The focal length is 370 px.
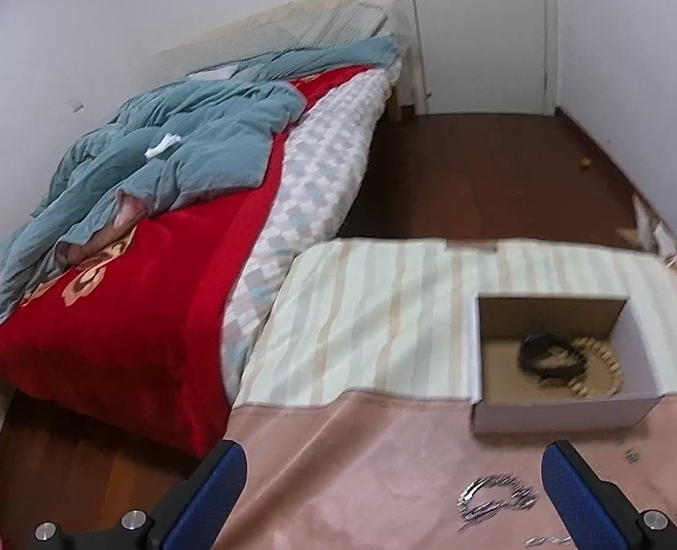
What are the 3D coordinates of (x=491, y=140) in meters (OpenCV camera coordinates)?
(0.799, -0.773, 1.783)

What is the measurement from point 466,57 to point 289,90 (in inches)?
60.36

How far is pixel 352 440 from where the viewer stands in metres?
0.320

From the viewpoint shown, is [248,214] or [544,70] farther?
[544,70]

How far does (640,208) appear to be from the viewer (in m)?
0.768

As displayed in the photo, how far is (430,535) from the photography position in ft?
0.795

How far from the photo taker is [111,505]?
0.744 metres

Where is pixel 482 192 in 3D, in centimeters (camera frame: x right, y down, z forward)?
(57.9, -35.5, 139.6)

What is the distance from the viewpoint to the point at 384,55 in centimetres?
156.4

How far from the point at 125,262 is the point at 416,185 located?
4.040 feet

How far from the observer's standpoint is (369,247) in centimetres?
53.9

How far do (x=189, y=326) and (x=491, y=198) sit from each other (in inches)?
50.01

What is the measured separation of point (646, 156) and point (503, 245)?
47.65 inches

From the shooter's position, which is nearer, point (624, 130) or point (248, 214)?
point (248, 214)

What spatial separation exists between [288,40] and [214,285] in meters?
2.028

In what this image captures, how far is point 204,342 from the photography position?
17.23 inches

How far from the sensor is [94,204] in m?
0.813

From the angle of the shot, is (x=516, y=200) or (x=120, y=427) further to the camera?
(x=516, y=200)

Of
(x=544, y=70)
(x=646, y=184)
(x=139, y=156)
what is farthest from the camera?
(x=544, y=70)

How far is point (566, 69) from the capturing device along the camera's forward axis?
165.2cm

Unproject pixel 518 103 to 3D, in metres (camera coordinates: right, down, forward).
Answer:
(1.115, -1.193, 2.012)

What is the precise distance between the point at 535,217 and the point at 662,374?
1065 mm

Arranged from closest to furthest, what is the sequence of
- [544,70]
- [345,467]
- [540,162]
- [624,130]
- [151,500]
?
1. [345,467]
2. [151,500]
3. [624,130]
4. [540,162]
5. [544,70]
